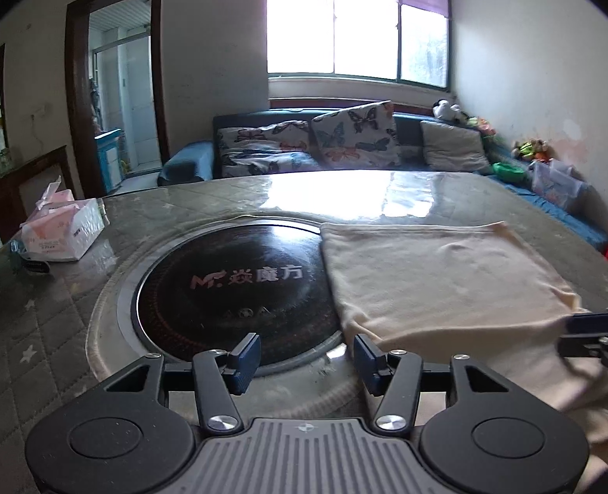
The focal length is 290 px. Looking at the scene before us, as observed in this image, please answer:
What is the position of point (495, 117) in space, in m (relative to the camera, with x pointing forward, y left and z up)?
(2.094, -1.797, 1.277)

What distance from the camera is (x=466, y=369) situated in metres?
0.079

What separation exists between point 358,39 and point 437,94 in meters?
1.023

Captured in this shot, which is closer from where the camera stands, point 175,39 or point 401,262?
point 401,262

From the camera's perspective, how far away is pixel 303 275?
0.284 metres

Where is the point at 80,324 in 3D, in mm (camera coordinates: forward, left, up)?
(209, 217, -69)

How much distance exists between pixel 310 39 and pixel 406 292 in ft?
9.501

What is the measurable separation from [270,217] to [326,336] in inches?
8.77

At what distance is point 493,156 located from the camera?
2032 mm

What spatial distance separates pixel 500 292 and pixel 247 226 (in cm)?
31.3

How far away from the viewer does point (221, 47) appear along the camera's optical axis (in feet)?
5.342

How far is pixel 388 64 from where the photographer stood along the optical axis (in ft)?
8.154

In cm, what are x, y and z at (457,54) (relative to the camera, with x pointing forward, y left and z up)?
(231.8, -166.1, 217.1)

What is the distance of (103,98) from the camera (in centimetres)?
292.4

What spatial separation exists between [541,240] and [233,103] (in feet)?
6.639

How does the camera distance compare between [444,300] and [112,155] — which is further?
[112,155]

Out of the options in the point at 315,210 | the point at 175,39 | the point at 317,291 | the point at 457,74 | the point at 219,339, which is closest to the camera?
the point at 219,339

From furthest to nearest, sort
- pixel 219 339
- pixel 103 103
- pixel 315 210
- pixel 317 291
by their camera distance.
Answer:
1. pixel 103 103
2. pixel 315 210
3. pixel 317 291
4. pixel 219 339

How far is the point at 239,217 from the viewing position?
400 millimetres

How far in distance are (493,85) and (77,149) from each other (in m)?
3.702

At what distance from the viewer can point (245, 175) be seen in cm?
160.8

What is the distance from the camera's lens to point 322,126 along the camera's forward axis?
185.3 cm
